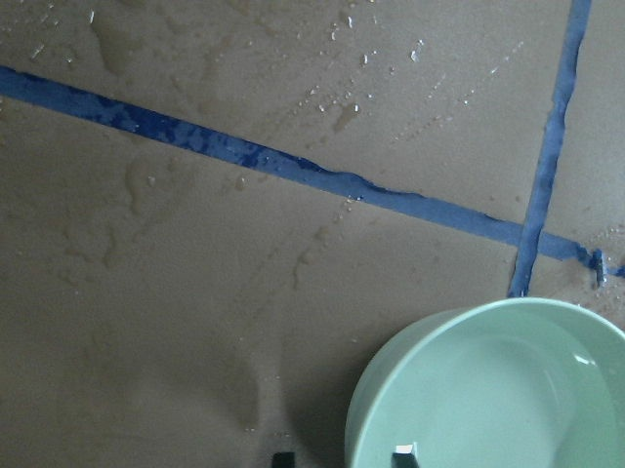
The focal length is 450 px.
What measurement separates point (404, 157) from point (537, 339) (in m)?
0.09

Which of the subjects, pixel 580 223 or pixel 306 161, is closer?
pixel 306 161

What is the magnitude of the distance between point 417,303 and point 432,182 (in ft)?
0.16

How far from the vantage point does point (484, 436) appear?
7.22 inches

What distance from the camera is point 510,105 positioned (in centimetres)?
19.4

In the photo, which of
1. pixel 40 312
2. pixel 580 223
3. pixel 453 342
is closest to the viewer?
pixel 40 312

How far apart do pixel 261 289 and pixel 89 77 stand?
0.10m

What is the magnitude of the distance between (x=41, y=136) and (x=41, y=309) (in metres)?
0.06

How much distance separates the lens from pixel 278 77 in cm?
17.4

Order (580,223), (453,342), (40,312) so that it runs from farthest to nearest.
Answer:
(580,223), (453,342), (40,312)

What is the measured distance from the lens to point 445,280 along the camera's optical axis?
0.19m

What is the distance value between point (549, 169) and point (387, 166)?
7.5cm

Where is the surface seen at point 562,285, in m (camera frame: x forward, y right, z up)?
(0.200, 0.110, -0.021)

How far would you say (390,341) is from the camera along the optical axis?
17.3 cm

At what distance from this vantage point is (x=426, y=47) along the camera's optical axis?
0.19m

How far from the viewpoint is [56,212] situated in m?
0.16

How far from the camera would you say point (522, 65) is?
0.20m

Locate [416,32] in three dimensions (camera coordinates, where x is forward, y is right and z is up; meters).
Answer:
(0.186, 0.042, 0.084)

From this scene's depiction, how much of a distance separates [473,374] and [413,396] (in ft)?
0.09

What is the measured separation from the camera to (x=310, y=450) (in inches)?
6.97

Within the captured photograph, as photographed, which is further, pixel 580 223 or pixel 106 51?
pixel 580 223

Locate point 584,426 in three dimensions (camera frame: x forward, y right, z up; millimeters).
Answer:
(184, 111, -78)
